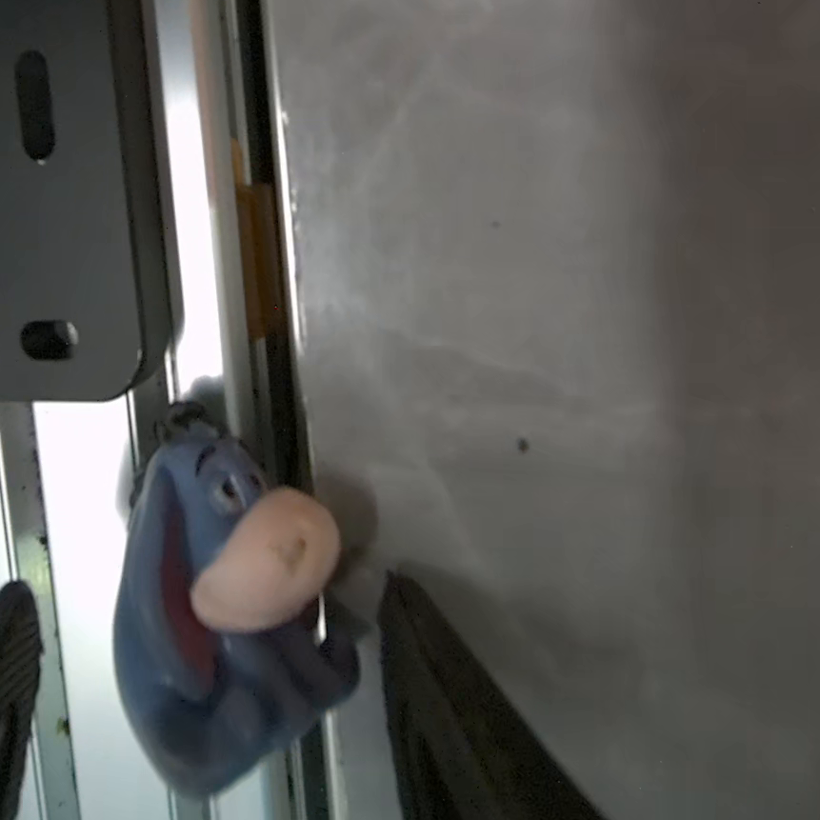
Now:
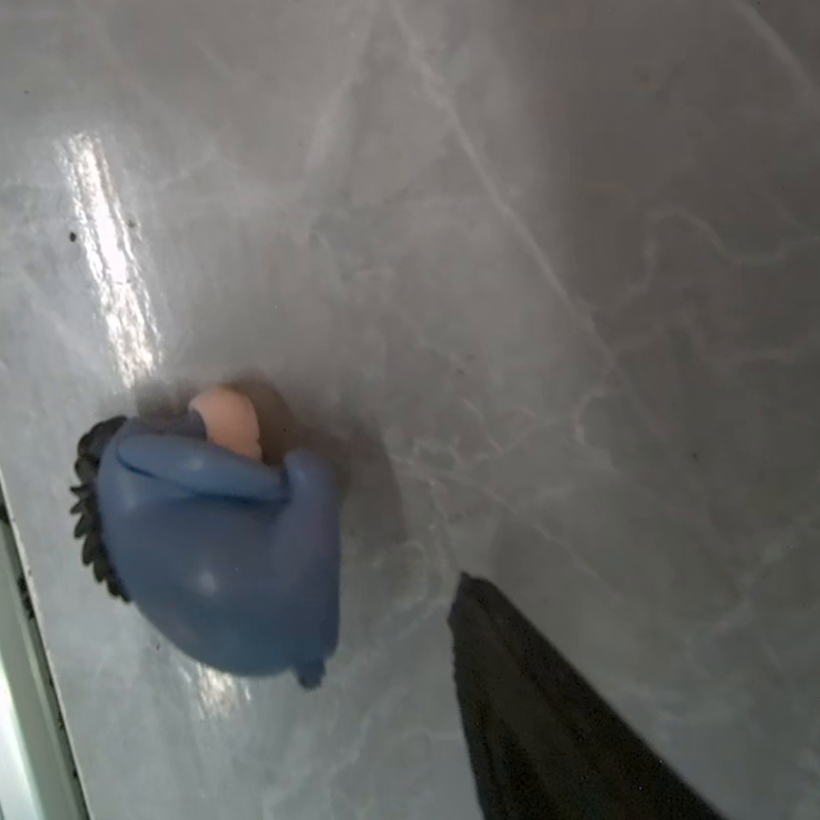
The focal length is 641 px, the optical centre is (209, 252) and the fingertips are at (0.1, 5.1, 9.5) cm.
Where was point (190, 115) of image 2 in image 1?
[787, 325]
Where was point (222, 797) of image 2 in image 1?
out of view
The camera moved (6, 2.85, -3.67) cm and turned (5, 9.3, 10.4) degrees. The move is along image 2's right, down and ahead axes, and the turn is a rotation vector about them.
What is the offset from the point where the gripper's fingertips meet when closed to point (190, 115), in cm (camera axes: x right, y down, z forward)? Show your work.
Match in image 1: (787, 325)
Lens distortion: small
Without the rotation = (787, 325) rotated by (-5, -9.3, -10.4) degrees = (632, 284)
Disparity in x = 632 - 190 = 442 px
Pixels from centre = 632 - 209 = 423 px
Depth = (focal length * move right - pixels from centre * move ahead) / disparity = (641 * 6 - 423 * (-3.67)) / 442 = (3846 - (-1552.41)) / 442 = 5398.41 / 442 = 12.2 cm
Right of the camera ~ -0.4 cm
Down from the camera ~ -2.4 cm
From the fingertips = (right, down, depth) - fingertips = (-0.4, -2.4, 12.2) - (0.1, 5.1, 9.5) = (-0.5, -7.5, 2.7) cm
If I closed now, would that point be between the fingertips? no
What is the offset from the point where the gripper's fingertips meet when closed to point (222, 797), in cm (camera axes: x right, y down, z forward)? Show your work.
Match in image 1: out of view, so can't triangulate
Depth ~ 13.2 cm
Right of the camera ~ 0.3 cm
Down from the camera ~ 10.5 cm
From the fingertips = (right, down, depth) - fingertips = (0.3, 10.5, 13.2) - (0.1, 5.1, 9.5) = (0.2, 5.4, 3.7) cm
If I closed now, would that point be between the fingertips? no
